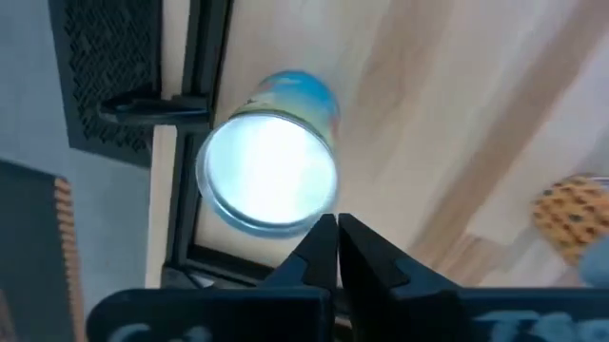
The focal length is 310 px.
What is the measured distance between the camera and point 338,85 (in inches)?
8.50

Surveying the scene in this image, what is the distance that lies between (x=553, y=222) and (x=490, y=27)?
148mm

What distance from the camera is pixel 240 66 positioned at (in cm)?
21.6

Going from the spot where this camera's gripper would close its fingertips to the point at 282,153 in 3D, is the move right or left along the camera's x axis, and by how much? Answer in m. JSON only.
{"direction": "left", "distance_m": 0.022}

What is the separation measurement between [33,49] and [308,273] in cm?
153.7

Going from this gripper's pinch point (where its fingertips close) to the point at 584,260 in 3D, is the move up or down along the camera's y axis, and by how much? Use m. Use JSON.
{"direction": "down", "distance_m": 0.037}

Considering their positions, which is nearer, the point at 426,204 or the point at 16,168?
the point at 426,204

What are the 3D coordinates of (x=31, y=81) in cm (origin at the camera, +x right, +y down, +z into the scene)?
(-106.8, -36.1, 118.2)

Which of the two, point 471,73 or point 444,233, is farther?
point 444,233

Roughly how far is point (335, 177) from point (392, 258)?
7.4 cm

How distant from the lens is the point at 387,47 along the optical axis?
0.202 meters

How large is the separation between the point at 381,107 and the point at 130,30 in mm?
454

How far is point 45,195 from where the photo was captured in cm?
143.1

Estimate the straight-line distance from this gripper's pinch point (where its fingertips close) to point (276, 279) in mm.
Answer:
50

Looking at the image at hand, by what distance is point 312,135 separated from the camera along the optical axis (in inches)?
5.25

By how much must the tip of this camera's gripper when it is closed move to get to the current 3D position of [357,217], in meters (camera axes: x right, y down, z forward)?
(0.033, 0.018, 0.157)

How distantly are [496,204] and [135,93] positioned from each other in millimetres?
291

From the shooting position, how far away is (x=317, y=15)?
19.7 centimetres

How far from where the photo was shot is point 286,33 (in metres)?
0.203

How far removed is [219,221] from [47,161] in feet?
5.024

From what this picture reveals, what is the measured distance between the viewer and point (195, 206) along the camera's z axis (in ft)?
0.861

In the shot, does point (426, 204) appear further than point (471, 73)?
Yes

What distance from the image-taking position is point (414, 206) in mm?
256

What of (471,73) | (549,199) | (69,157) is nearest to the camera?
(471,73)

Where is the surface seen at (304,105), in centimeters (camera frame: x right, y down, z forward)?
(-0.2, -3.4, 15.2)

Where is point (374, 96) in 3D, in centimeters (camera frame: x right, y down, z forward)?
(4.7, -5.5, 21.7)

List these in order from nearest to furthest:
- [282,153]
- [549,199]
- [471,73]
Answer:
[282,153] → [471,73] → [549,199]
